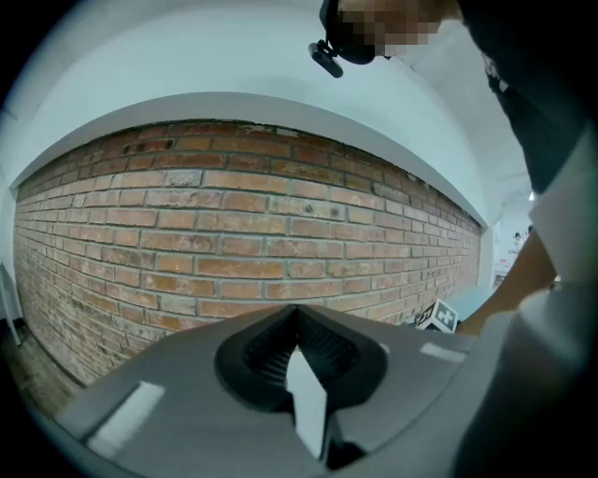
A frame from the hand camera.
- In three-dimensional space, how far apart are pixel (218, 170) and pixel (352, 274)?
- The direct distance between pixel (218, 170) and pixel (352, 274) works out to 48.3 cm.
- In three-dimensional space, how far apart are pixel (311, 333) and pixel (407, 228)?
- The direct distance between pixel (311, 333) and pixel (407, 228) works out to 61.8 cm.
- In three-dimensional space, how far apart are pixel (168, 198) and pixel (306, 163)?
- The direct distance between pixel (168, 198) and pixel (306, 163) works out to 38.8 cm.
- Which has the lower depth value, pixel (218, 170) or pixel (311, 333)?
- Out of pixel (218, 170) and pixel (311, 333), closest to the camera is pixel (311, 333).
